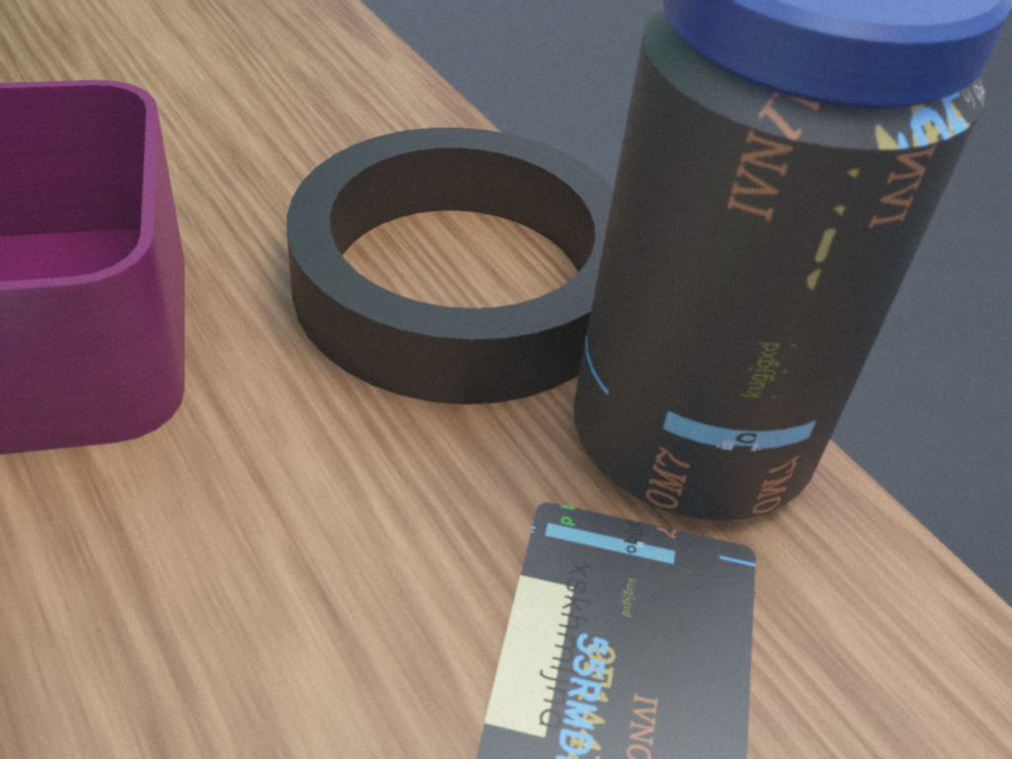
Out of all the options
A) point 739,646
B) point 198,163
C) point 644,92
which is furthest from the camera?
point 198,163

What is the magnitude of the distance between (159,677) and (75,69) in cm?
25.9

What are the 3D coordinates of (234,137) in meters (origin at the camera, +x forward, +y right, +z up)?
(0.356, -0.095, 0.084)

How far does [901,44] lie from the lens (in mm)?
163

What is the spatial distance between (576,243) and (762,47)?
149 millimetres

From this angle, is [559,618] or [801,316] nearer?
[801,316]

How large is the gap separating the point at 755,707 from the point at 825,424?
0.065 metres

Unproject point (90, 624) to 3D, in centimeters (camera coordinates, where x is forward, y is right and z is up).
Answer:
(21.9, -8.9, -5.3)

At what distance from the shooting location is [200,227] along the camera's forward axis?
0.319m

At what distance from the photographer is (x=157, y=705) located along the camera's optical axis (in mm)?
208

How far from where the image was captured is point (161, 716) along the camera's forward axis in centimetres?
20.6

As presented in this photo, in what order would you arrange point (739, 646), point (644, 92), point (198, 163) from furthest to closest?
point (198, 163), point (739, 646), point (644, 92)

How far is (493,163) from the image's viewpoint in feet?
1.057

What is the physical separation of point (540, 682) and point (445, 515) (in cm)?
4.9

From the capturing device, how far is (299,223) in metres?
0.285

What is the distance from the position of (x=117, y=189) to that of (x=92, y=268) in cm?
2.5

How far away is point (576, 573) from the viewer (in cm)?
23.8

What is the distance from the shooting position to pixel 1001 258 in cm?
145.2

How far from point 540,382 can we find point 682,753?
4.13 inches

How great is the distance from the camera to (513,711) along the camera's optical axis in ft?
0.697

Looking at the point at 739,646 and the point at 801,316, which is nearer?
the point at 801,316

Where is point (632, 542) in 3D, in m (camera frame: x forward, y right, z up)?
(0.246, 0.030, -0.039)
